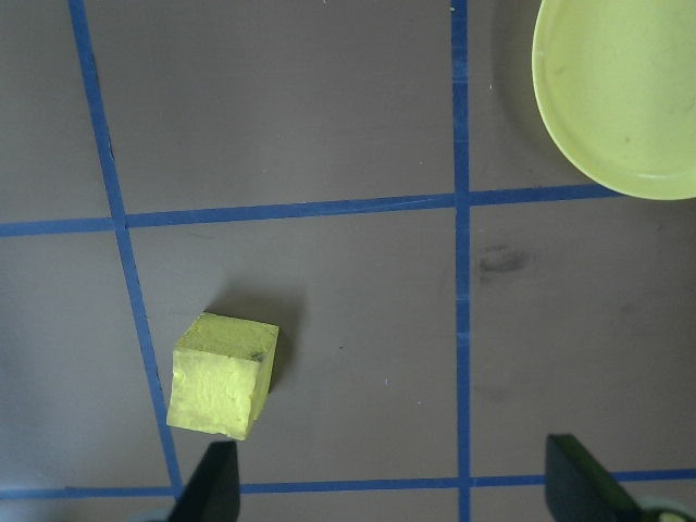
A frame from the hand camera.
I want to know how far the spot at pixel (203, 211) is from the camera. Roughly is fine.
Relative to the camera, the spot at pixel (203, 211) sits at a depth of 35 centimeters.

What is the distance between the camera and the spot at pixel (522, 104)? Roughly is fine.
Relative to the camera, the spot at pixel (522, 104) sits at a depth of 32 centimeters.

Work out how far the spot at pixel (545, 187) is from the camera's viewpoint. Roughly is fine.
The z-distance from the camera to the spot at pixel (545, 187) is 34 centimeters.

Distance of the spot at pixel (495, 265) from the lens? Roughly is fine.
The spot at pixel (495, 265) lies at roughly 35 centimeters from the camera.

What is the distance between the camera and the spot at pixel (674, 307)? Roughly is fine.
The picture puts the spot at pixel (674, 307) at a depth of 36 centimeters.

